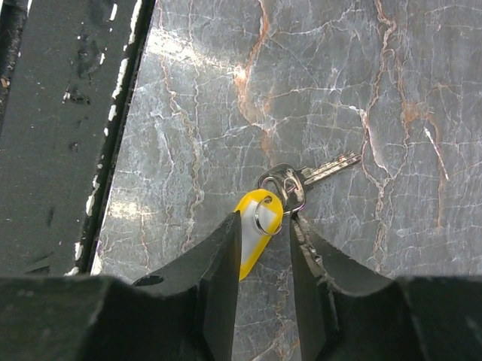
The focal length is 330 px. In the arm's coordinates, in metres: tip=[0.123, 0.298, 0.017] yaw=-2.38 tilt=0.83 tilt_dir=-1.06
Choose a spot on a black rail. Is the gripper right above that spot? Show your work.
Black rail: pixel (49, 150)
Spot straight below the gripper: (265, 218)
Gap right in the picture ≈ -0.090 m
Gap up in the picture ≈ 0.032 m
Picture right, in the arm's axes = (cos(yaw), sin(yaw)) = (cos(-2.38), sin(-2.38)) = (-0.724, -0.690)
Picture up, in the arm's axes = (-sin(yaw), cos(yaw)) = (0.690, -0.724)
Move = gap right * picture right + gap up * picture up = -0.090 * (-0.724, -0.690) + 0.032 * (0.690, -0.724) = (0.087, 0.039) m
New position = tip + move = (0.123, 0.298) + (0.087, 0.039) = (0.210, 0.337) m
Distance to move = sqrt(0.087^2 + 0.039^2) = 0.095 m
Lined up (within 0.02 m)? 0.095 >= 0.02, so no
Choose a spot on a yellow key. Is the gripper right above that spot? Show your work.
Yellow key: pixel (254, 229)
Spot straight below the gripper: (265, 218)
Gap right in the picture ≈ -0.005 m
Gap up in the picture ≈ -0.005 m
Picture right, in the arm's axes = (cos(yaw), sin(yaw)) = (cos(-2.38), sin(-2.38)) = (-0.724, -0.690)
Picture up, in the arm's axes = (-sin(yaw), cos(yaw)) = (0.690, -0.724)
Move = gap right * picture right + gap up * picture up = -0.005 * (-0.724, -0.690) + (-0.005) * (0.690, -0.724) = (0.000, 0.007) m
New position = tip + move = (0.123, 0.298) + (0.000, 0.007) = (0.123, 0.305) m
Distance to move = sqrt(0.000^2 + 0.007^2) = 0.007 m
Lined up (within 0.02 m)? 0.007 < 0.02, so yes
